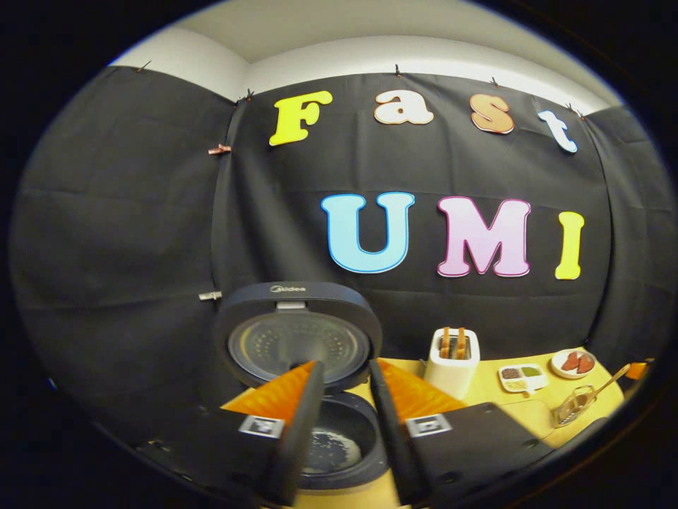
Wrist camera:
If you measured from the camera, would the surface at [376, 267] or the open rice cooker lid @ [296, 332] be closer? The open rice cooker lid @ [296, 332]
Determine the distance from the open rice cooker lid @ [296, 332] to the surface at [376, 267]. 20.5 in
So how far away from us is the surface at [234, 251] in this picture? 35.8 in
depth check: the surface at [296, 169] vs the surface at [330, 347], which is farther The surface at [296, 169]
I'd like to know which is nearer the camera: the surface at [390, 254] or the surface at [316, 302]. The surface at [316, 302]
